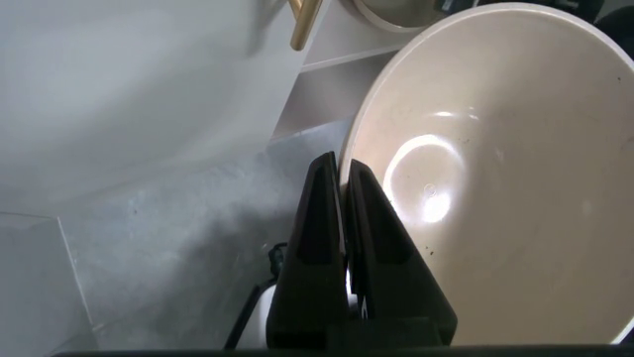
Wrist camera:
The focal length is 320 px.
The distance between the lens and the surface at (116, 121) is 282 mm.
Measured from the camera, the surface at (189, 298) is 731 mm away.
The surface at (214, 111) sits 349 mm from the camera.
